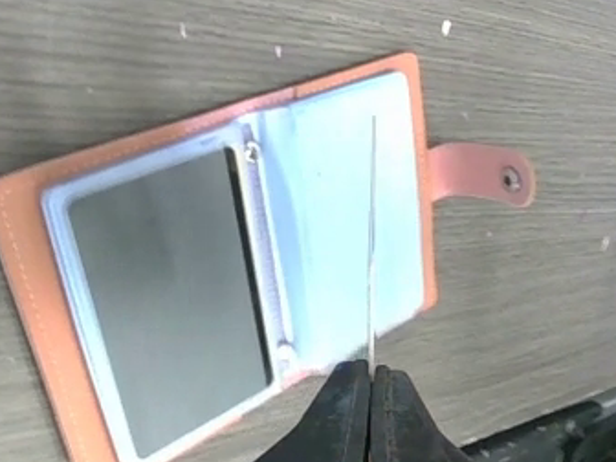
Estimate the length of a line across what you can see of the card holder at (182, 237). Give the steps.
Real span ≈ 17.7 cm
Edges: (32, 346), (533, 173)
Apparent span = √((533 - 32)² + (346 - 173)²) = 530 px
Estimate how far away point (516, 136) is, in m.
0.352
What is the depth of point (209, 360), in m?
0.249
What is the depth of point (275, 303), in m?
0.265
